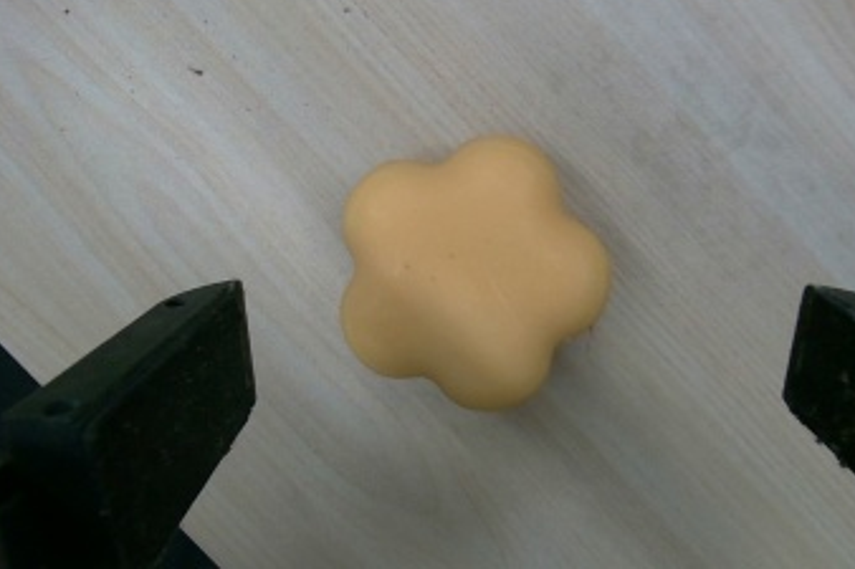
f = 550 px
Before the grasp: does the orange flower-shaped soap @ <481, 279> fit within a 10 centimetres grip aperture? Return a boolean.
True
